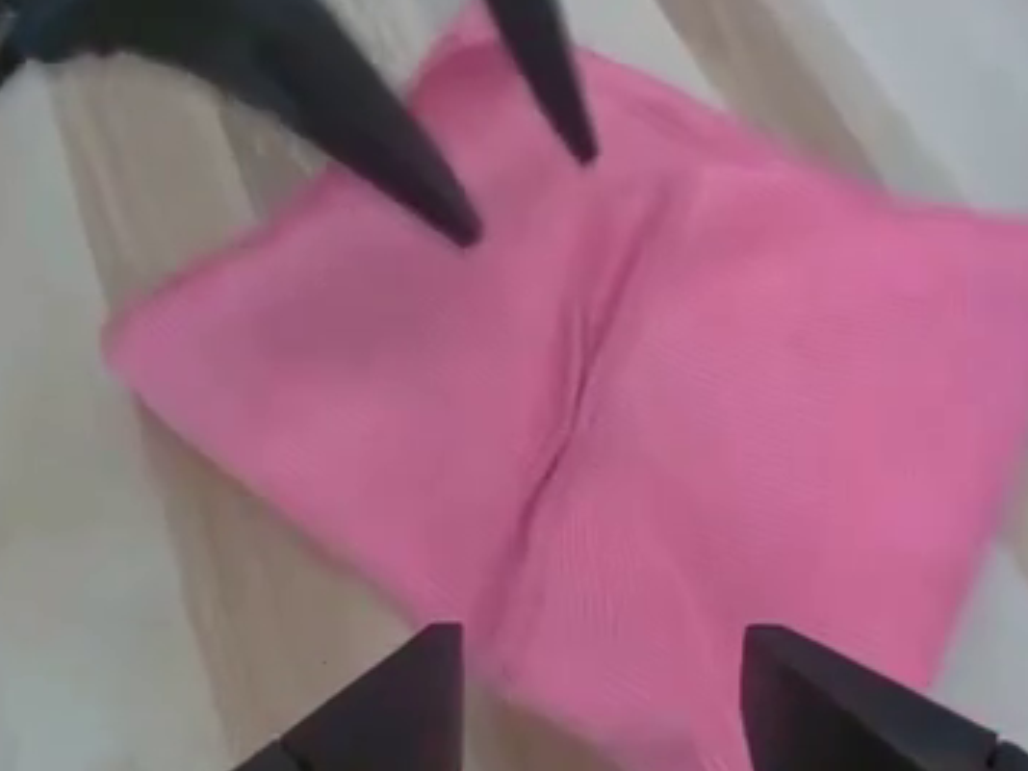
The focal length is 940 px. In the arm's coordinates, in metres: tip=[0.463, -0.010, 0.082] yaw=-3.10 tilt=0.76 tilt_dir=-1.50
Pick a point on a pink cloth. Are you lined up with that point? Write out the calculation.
Pink cloth: at (642, 428)
Spot straight below the gripper: (581, 758)
Gap right in the picture ≈ 0.015 m
Gap up in the picture ≈ 0.067 m
Picture right, in the arm's axes = (cos(yaw), sin(yaw)) = (cos(-3.10), sin(-3.10)) = (-0.999, -0.042)
Picture up, in the arm's axes = (-sin(yaw), cos(yaw)) = (0.042, -0.999)
Move = gap right * picture right + gap up * picture up = 0.015 * (-0.999, -0.042) + 0.067 * (0.042, -0.999) = (-0.012, -0.068) m
Target = tip + move = (0.463, -0.010) + (-0.012, -0.068) = (0.451, -0.078) m
Distance to move = sqrt((-0.012)^2 + (-0.068)^2) = 0.069 m
Lined up (within 0.02 m)? 0.069 >= 0.02, so no
